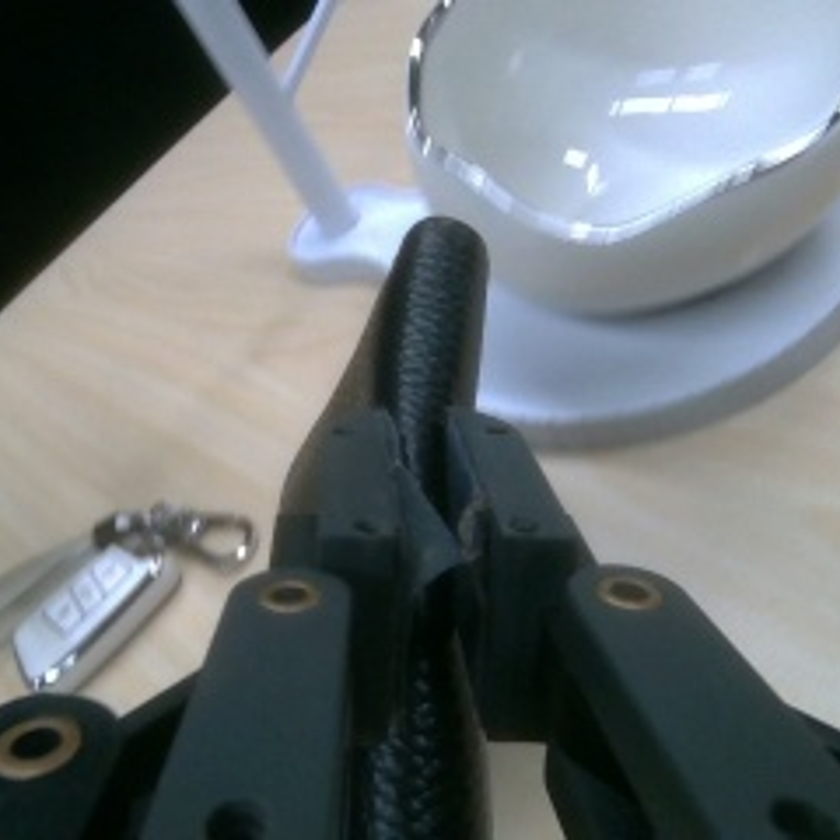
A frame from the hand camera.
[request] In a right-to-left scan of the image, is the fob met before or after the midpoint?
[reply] after
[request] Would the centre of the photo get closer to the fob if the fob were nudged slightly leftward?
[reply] no
